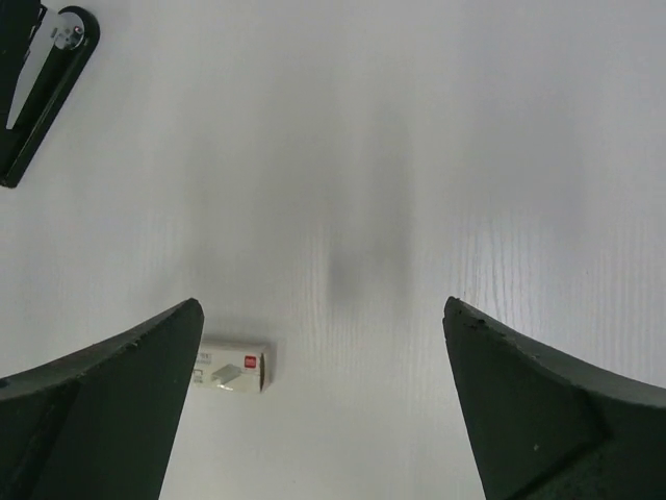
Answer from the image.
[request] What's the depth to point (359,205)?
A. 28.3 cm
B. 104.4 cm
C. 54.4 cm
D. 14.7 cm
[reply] A.
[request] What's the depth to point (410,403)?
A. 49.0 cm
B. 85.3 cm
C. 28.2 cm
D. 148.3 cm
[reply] C.
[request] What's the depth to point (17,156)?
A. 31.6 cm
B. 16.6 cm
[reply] A.
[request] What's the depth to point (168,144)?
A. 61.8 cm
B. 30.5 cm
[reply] B.
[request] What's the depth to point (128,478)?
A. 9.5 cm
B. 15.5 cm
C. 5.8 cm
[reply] A.
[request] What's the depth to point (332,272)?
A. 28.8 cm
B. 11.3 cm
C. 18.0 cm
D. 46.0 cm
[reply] A.
